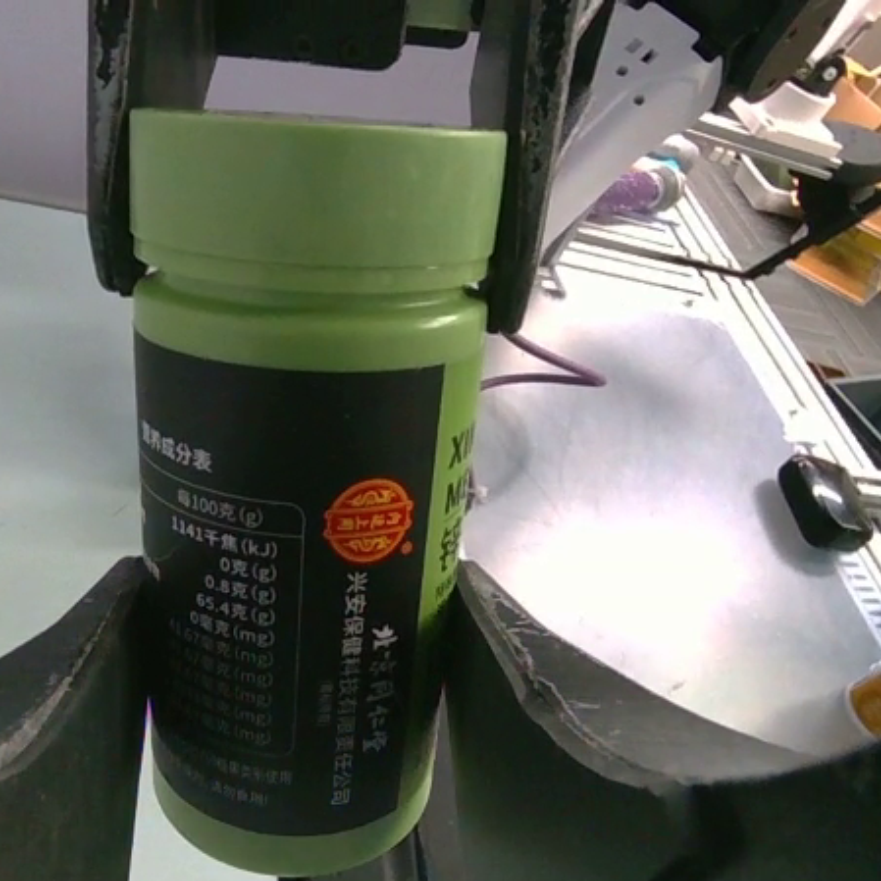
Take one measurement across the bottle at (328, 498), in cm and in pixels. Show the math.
Actual size: about 4.6 cm
Edge pixels: (142, 485), (463, 509)
Apparent size = sqrt((463 - 142)^2 + (509 - 485)^2) = 322 px
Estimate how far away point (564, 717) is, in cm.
8.3
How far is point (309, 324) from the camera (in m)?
0.10
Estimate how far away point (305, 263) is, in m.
0.10
